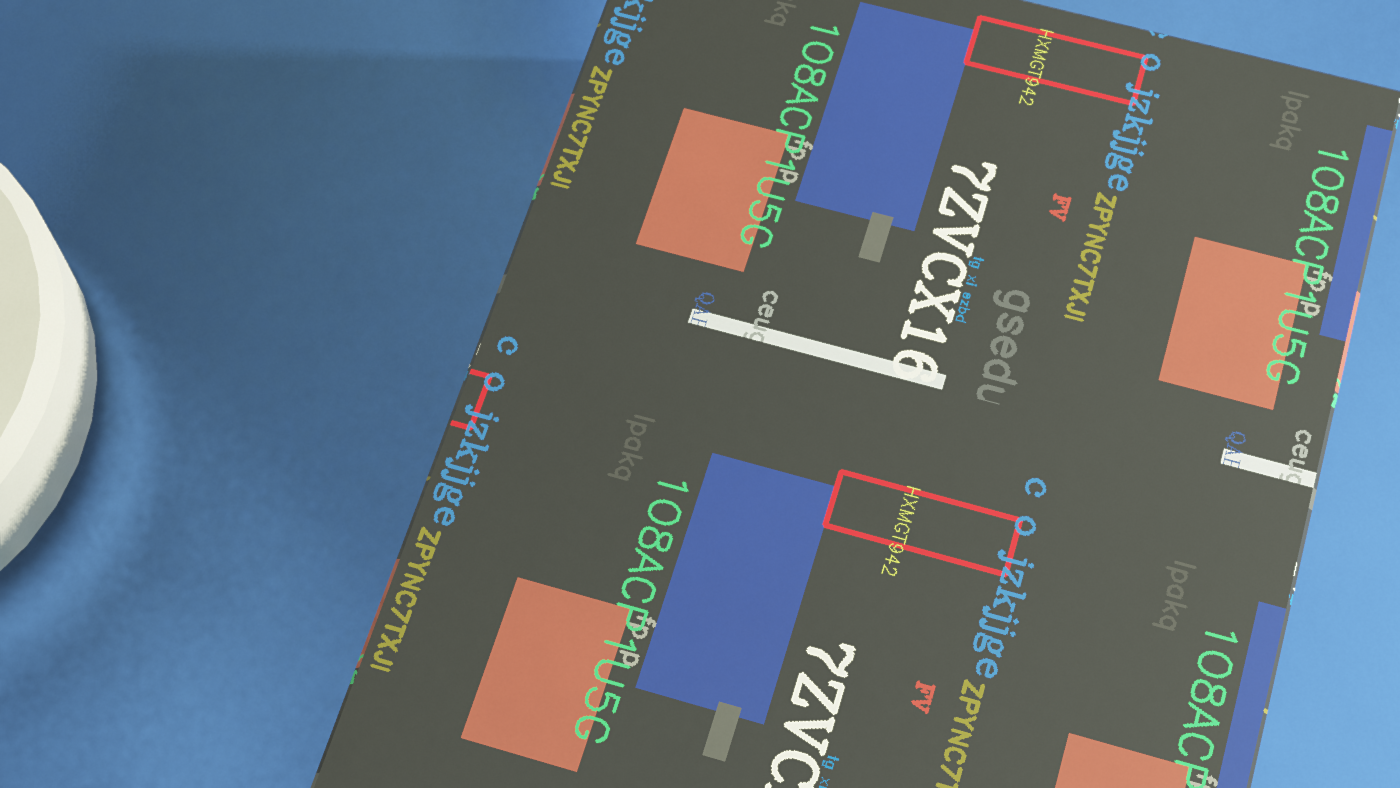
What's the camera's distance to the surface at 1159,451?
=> Looks like 46.4 cm.
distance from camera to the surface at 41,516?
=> About 52.3 cm from the camera.
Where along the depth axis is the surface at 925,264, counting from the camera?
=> That's 48.2 cm.
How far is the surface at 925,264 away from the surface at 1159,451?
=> Close to 5.8 cm.
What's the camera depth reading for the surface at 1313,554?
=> I'd say 52.0 cm.
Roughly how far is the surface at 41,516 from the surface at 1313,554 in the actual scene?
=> Roughly 26.5 cm in a straight line.
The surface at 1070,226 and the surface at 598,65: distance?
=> Roughly 10.0 cm.
